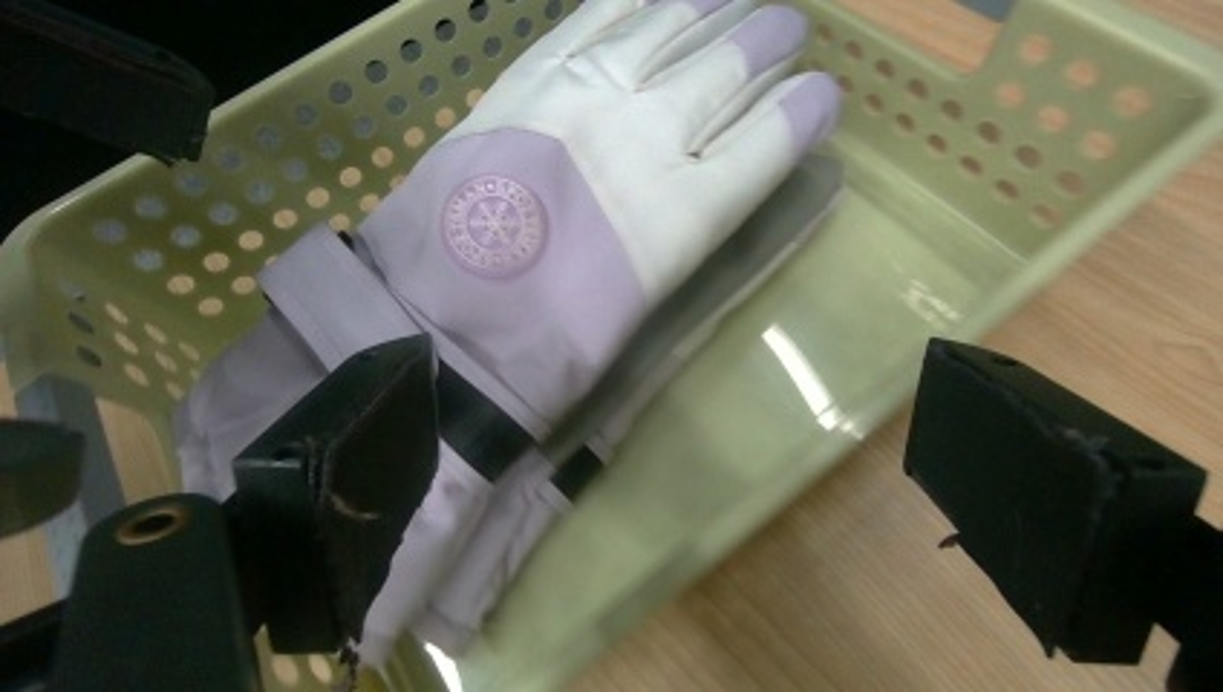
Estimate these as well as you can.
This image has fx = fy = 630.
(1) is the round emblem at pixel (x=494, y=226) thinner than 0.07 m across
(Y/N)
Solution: Y
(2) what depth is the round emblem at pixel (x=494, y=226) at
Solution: 18.0 cm
